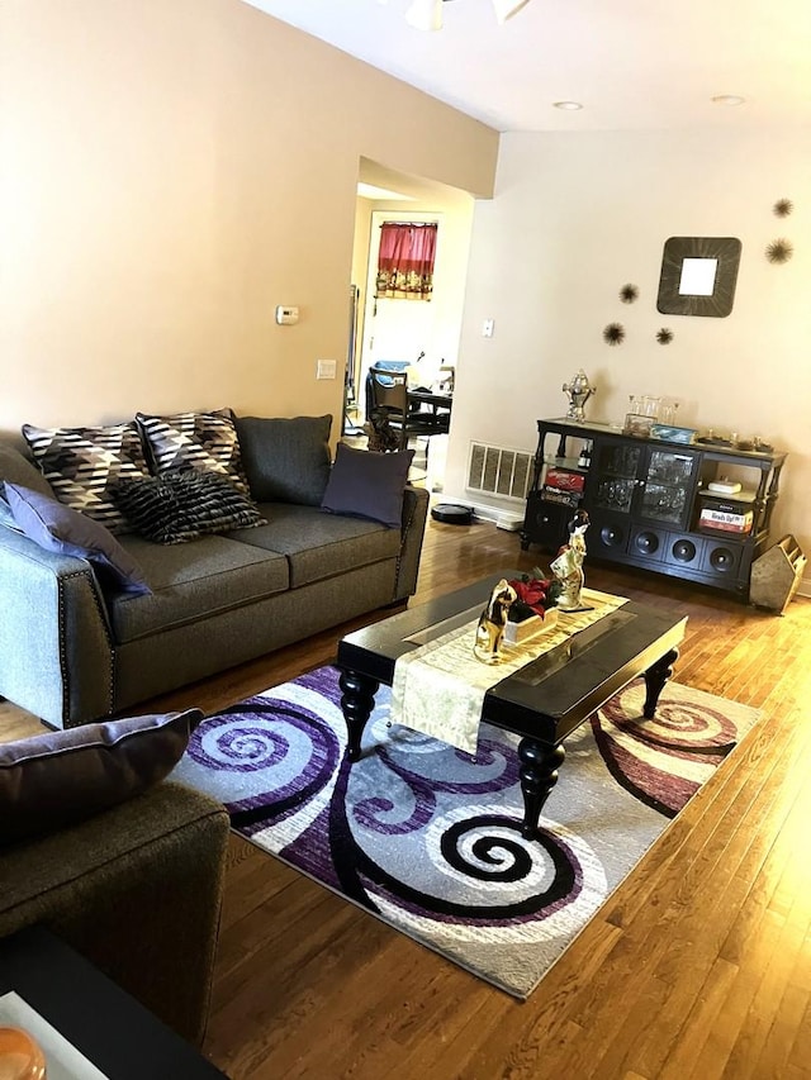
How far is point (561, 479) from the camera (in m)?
5.40
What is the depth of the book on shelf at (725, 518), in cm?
477.7
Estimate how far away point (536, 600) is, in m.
2.73
